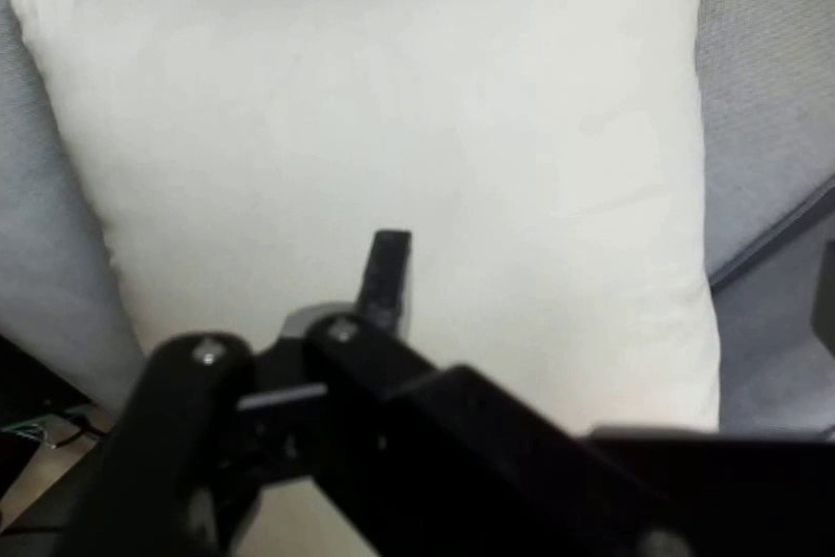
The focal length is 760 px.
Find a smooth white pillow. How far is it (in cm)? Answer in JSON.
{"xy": [411, 120], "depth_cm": 26.3}
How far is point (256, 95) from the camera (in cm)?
26.6
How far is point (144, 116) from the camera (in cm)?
27.4
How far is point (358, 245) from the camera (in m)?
0.264
